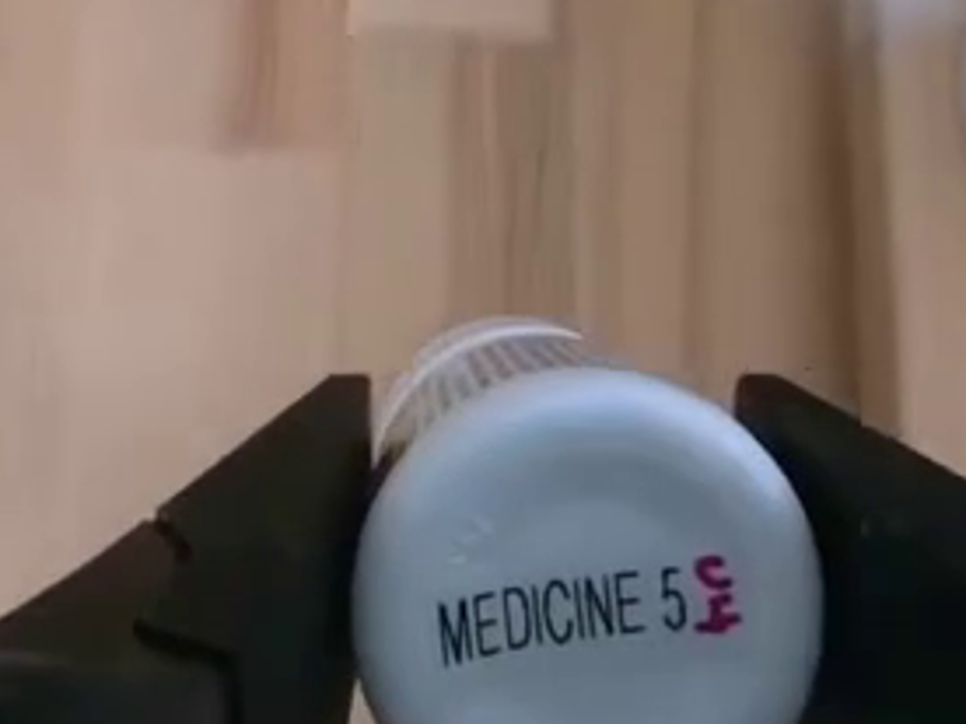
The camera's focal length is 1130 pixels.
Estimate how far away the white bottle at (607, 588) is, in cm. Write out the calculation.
Actual span ≈ 3.5 cm
Edge pixels: (354, 564), (821, 610)
Span in pixels = √((821 - 354)² + (610 - 564)²) = 469 px
Depth = focal length × actual span / span in pixels = 1130 × 3.5 / 469 = 8.4 cm
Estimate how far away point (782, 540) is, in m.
0.081
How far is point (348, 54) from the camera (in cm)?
22.2
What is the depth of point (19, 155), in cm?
20.9
